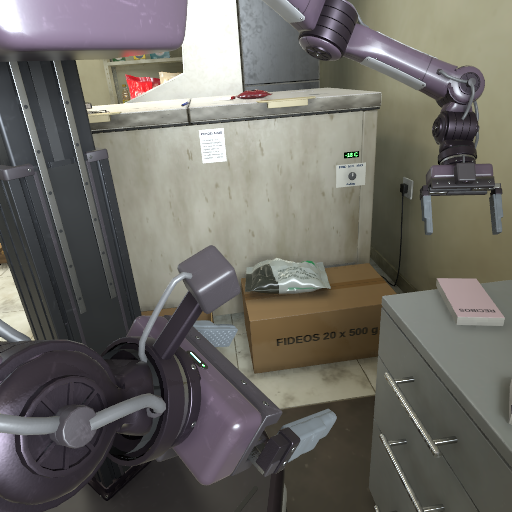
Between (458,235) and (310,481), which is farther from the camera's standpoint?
(458,235)

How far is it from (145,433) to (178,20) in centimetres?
48.0

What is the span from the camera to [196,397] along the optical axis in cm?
23.2

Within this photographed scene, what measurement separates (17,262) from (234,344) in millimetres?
1127

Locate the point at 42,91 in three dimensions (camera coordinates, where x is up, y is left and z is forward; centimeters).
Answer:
(23.0, 29.8, 56.6)

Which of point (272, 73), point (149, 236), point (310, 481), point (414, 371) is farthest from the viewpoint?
point (272, 73)

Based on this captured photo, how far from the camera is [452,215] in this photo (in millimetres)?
1502

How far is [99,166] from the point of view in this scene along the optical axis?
0.660m

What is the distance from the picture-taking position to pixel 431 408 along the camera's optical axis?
2.116ft

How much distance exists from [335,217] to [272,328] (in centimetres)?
55.2

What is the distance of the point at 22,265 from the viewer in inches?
25.04

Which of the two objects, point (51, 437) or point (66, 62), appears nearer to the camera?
point (51, 437)

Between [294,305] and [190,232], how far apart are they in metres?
0.507

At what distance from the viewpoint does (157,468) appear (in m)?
0.865

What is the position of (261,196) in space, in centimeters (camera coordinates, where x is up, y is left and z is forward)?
(23.5, -2.2, 159.6)

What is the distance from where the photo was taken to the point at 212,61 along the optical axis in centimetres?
206.5

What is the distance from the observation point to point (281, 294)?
155.3 centimetres

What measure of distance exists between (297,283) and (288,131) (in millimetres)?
568

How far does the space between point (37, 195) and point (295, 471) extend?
0.971m

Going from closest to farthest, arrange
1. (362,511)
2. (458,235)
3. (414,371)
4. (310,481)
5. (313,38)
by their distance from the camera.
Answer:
(414,371), (313,38), (362,511), (310,481), (458,235)

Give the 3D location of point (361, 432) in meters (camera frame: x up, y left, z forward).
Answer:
(-0.536, -0.321, 1.230)

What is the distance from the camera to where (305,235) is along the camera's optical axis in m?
1.688

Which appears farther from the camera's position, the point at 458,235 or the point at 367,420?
the point at 458,235
